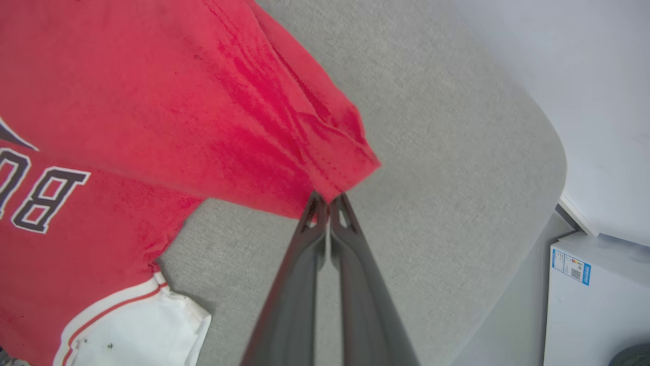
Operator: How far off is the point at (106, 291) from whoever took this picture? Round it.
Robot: Roughly 20 cm
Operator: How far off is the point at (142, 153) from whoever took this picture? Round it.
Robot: Roughly 18 cm
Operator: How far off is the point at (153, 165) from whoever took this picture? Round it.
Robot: Roughly 18 cm
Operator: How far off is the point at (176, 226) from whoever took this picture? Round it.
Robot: Roughly 20 cm
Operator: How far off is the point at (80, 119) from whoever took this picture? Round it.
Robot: Roughly 17 cm
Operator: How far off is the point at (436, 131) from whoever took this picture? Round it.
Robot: Roughly 25 cm
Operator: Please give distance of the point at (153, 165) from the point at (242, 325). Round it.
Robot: Roughly 17 cm
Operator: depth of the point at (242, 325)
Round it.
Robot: Roughly 24 cm
